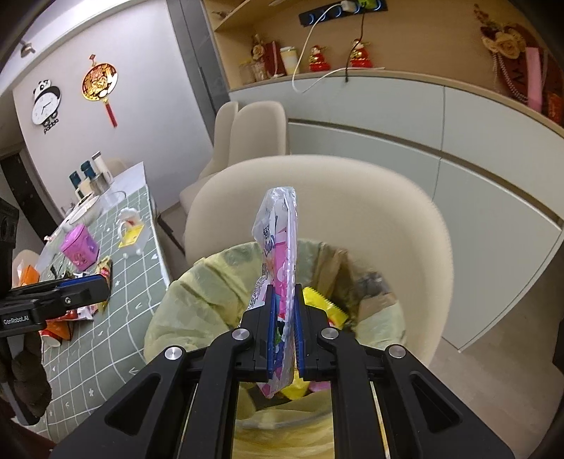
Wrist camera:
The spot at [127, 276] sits 333 mm from the camera.
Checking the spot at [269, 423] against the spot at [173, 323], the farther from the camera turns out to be the spot at [173, 323].
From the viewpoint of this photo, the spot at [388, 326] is 144 mm away.
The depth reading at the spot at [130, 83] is 1258 mm.
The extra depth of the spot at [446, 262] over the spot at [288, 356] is 76 mm.
